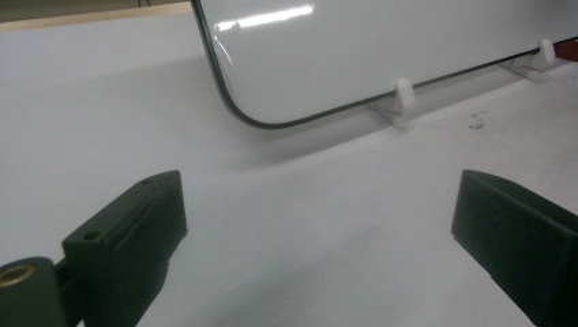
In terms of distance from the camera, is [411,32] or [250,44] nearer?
[250,44]

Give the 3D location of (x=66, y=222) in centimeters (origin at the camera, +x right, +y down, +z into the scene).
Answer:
(-12.4, 3.3, 16.3)

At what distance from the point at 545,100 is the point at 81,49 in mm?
439

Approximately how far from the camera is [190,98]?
24.4 cm

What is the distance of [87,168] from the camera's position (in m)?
0.19

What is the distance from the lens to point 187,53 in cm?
29.4

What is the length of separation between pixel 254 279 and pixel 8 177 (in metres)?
0.17

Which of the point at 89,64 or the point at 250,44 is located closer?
the point at 250,44

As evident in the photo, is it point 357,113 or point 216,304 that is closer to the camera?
point 216,304

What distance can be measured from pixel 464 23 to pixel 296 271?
22.3cm

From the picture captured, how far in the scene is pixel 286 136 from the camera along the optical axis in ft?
0.71

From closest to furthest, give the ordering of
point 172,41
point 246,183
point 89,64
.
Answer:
point 246,183 → point 89,64 → point 172,41

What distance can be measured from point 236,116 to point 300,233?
7.5 cm

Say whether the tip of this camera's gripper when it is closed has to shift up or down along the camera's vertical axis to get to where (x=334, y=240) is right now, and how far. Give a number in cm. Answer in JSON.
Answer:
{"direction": "down", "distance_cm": 3.4}

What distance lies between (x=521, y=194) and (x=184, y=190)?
0.537 feet

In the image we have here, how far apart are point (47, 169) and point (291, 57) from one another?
17.1cm

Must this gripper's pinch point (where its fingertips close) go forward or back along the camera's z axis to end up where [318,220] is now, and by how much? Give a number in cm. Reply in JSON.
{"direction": "forward", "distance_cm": 5.5}

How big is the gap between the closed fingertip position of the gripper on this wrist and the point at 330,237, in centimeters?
6.0

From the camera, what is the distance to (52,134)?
21.0 cm

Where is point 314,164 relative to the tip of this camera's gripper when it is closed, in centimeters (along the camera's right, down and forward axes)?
(0.7, -0.7, 8.5)

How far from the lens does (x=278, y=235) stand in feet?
0.53

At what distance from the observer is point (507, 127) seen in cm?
23.0

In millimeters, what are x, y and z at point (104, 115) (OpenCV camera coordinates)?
(-143, -38, 227)

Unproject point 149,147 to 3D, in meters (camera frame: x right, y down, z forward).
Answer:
(-0.097, -0.011, 0.205)

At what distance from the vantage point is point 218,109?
9.27 inches

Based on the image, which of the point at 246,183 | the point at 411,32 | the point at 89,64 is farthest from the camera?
the point at 89,64

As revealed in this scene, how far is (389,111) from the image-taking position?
8.75 inches
